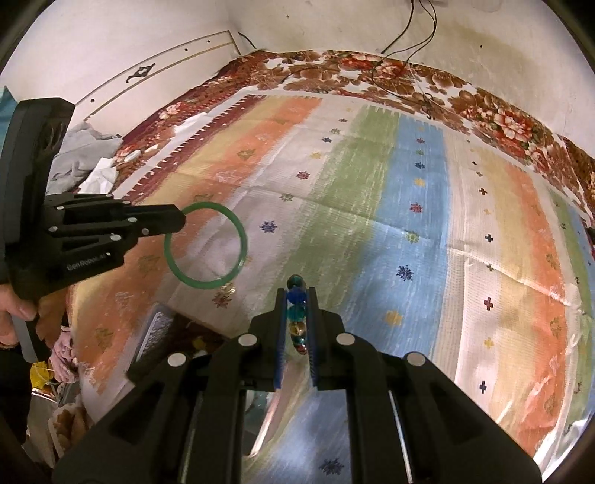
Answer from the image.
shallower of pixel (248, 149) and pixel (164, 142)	pixel (248, 149)
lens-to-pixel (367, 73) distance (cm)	67.9
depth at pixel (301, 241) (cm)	30.1
